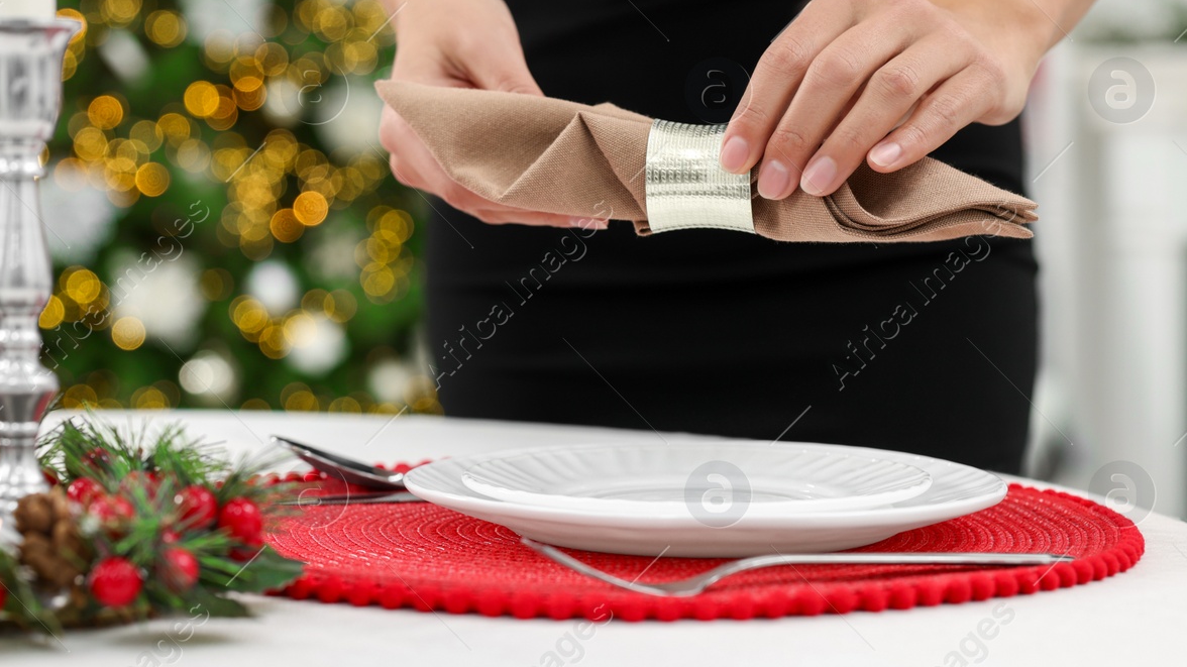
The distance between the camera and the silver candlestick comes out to 86.6cm.
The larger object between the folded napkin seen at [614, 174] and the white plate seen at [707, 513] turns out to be the folded napkin.
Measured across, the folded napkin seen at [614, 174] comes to 5.5cm.
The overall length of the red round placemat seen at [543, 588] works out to 36.5cm.
